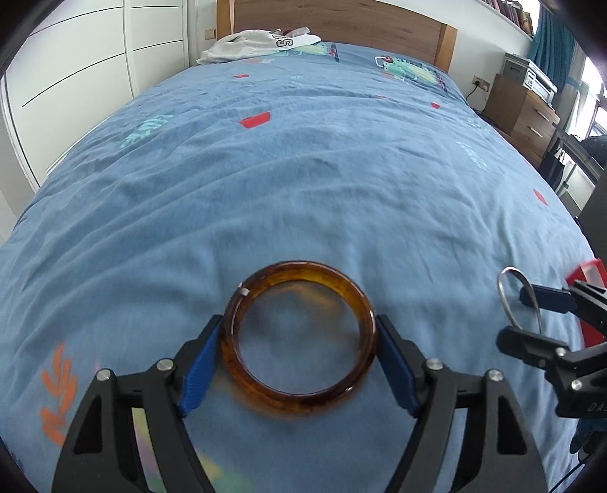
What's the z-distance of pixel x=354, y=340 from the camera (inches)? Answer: ~4.5 inches
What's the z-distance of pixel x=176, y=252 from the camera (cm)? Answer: ~13.2 centimetres
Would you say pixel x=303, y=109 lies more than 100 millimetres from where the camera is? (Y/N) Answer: Y
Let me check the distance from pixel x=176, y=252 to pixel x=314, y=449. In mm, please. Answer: ~135 millimetres
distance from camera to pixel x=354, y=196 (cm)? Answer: ~17.2 centimetres
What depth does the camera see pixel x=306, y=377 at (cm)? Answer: ~10.2 centimetres
